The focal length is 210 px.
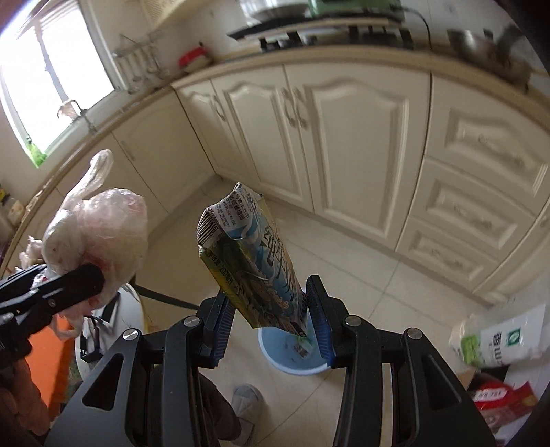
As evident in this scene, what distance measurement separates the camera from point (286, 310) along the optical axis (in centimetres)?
8.2

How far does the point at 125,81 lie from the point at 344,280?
1.754 m

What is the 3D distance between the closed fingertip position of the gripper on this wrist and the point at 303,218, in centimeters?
87.9

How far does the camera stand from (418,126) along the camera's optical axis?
13.18 inches

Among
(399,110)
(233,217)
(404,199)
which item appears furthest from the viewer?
(404,199)

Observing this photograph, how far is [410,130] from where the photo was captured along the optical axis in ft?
1.171

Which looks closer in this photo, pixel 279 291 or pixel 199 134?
pixel 279 291

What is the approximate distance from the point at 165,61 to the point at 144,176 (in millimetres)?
939

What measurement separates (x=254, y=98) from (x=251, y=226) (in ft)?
2.259

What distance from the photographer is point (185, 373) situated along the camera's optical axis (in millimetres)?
43

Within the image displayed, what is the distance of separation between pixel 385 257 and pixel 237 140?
0.806 m

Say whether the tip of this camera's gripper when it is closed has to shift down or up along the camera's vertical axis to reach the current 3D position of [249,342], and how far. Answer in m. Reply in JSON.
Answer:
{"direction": "down", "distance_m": 0.396}

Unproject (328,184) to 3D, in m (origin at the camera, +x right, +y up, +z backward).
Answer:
(0.204, 0.144, -0.708)

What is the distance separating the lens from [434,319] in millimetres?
554

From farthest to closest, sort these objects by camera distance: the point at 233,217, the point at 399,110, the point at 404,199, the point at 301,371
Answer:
the point at 404,199 > the point at 301,371 > the point at 399,110 > the point at 233,217

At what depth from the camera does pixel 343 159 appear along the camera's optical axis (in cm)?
57.8

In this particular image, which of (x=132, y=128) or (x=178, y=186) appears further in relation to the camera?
(x=178, y=186)

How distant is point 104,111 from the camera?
93.1 cm

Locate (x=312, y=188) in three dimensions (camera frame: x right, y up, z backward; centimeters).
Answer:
(16.0, 13.9, -77.8)

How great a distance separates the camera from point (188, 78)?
71.7 cm

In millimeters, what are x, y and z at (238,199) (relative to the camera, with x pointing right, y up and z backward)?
(-10, 9, -70)

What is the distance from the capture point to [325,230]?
924mm

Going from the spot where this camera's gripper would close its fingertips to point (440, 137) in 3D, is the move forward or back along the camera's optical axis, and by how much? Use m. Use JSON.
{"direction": "forward", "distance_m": 0.180}

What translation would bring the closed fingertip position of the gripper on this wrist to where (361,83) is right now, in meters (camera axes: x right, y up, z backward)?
(0.199, 0.349, -0.225)

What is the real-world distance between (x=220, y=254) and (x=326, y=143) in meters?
0.593

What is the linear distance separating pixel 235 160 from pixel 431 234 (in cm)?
90.8
